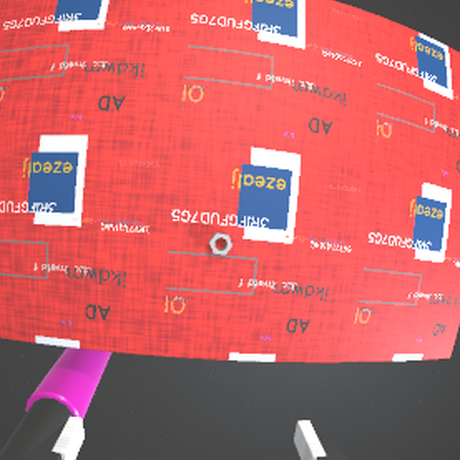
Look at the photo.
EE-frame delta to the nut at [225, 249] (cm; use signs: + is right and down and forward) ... [4, -5, 29]
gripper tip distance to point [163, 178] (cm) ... 33
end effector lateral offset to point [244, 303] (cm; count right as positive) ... 7
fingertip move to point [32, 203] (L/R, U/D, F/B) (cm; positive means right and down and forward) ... [-21, -11, 30]
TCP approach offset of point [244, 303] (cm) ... 30
